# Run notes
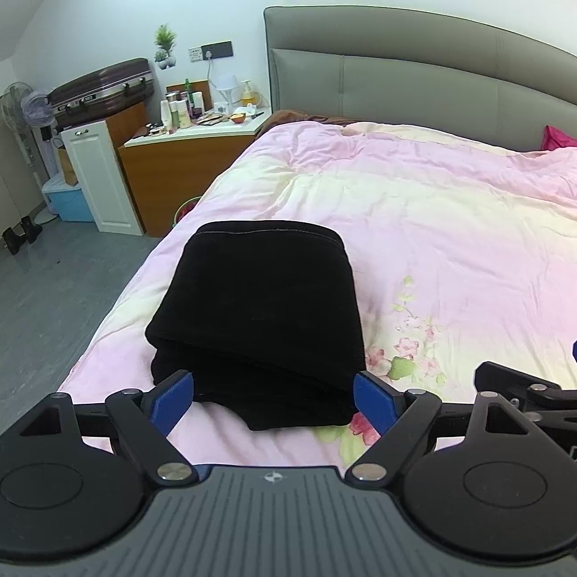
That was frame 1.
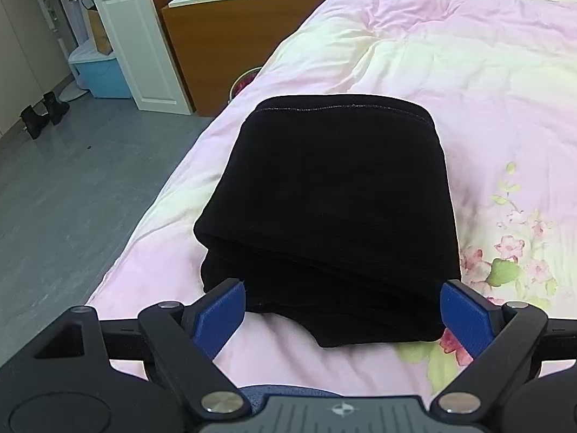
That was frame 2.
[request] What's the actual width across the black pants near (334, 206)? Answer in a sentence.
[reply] It's about 23.4 centimetres across.
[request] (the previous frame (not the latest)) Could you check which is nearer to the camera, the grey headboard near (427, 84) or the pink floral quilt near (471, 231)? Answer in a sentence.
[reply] The pink floral quilt is nearer.
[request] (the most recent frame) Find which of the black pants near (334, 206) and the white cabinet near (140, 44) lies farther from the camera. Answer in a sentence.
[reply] The white cabinet is deeper.
